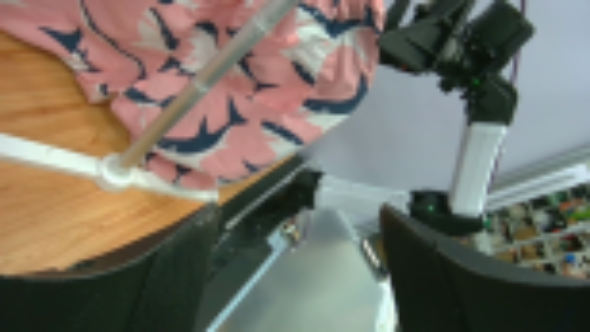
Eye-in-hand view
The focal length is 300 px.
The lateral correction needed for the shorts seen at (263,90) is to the left.
